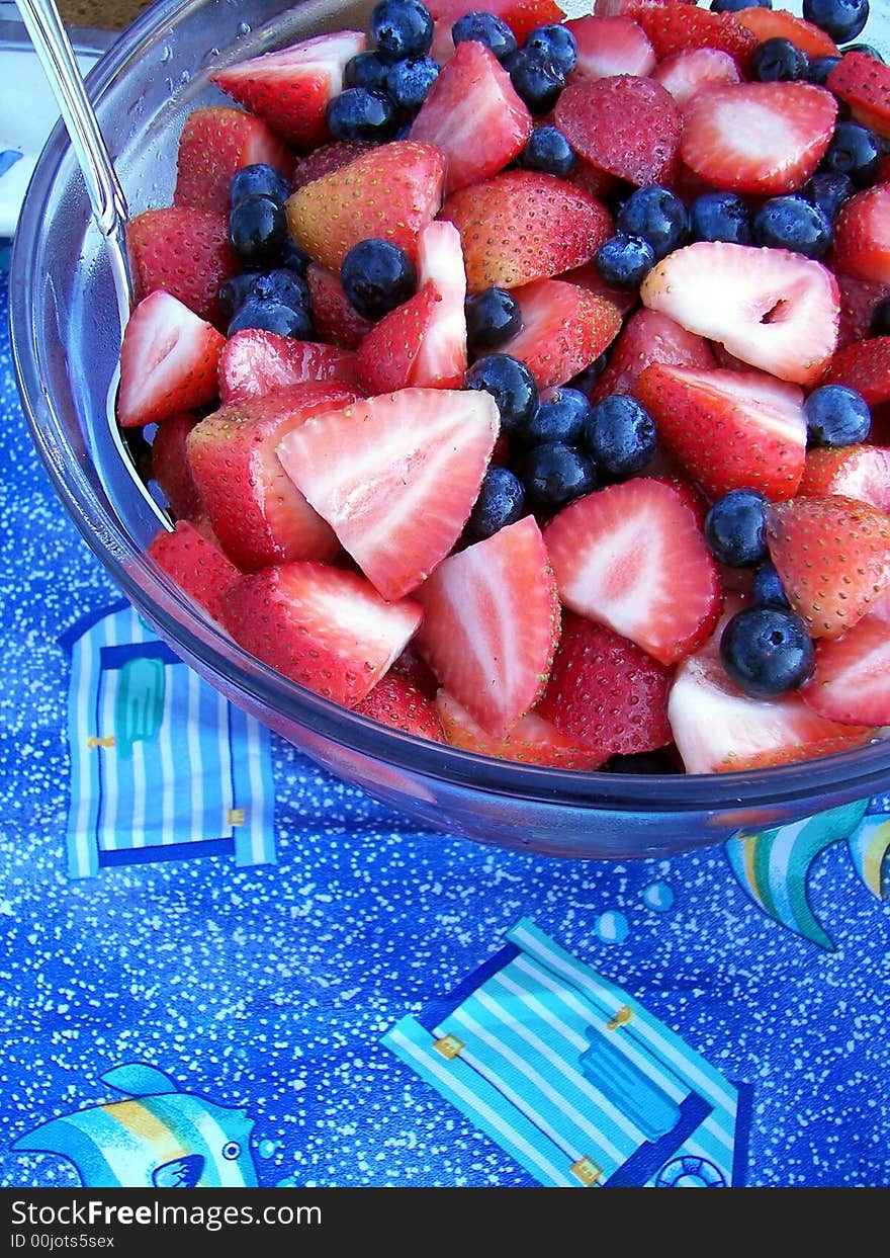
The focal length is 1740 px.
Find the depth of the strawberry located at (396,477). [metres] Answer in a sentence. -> The strawberry located at (396,477) has a depth from the camera of 0.279m.
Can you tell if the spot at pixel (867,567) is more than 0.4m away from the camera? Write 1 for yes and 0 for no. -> 0
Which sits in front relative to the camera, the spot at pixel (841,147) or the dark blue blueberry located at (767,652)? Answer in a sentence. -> In this photo, of the spot at pixel (841,147) and the dark blue blueberry located at (767,652), the one closer to the camera is the dark blue blueberry located at (767,652).
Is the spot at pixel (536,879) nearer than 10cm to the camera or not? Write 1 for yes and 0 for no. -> 0
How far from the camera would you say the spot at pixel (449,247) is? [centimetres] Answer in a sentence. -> Relative to the camera, the spot at pixel (449,247) sits at a depth of 29.3cm.
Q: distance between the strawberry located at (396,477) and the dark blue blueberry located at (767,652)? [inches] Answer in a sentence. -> The 3D distance between the strawberry located at (396,477) and the dark blue blueberry located at (767,652) comes to 2.6in.
